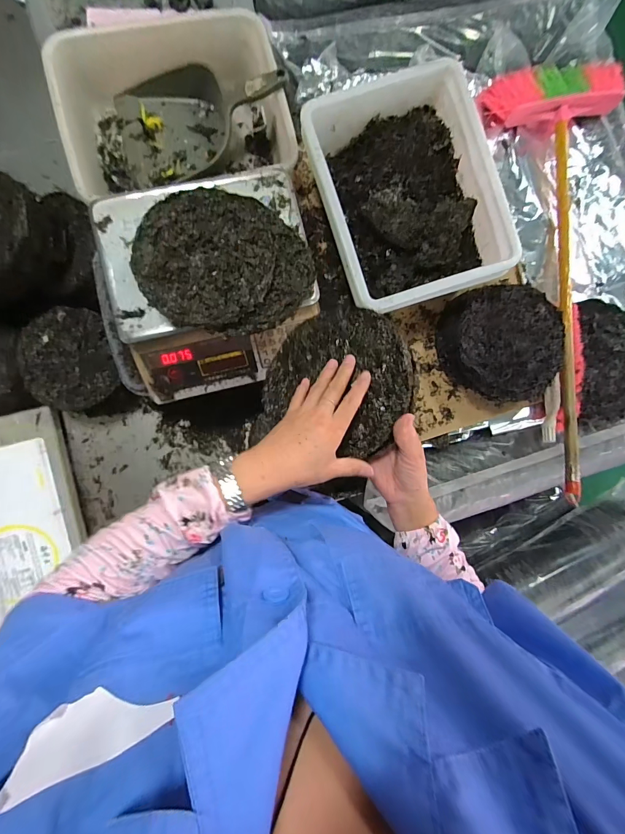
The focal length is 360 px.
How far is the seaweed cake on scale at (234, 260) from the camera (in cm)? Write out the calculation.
Edge pixels: (130, 262), (314, 262)
Physical span ≈ 26.3 cm
Apparent span = 314 - 130 = 184 px
Distance = focal length · physical span / apparent span = 360 · 26.3 / 184 = 51.5 cm
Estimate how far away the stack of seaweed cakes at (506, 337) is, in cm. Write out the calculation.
Edge pixels: (435, 344), (563, 344)
Physical span ≈ 24.9 cm
Apparent span = 563 - 435 = 128 px
Distance = focal length · physical span / apparent span = 360 · 24.9 / 128 = 70.0 cm
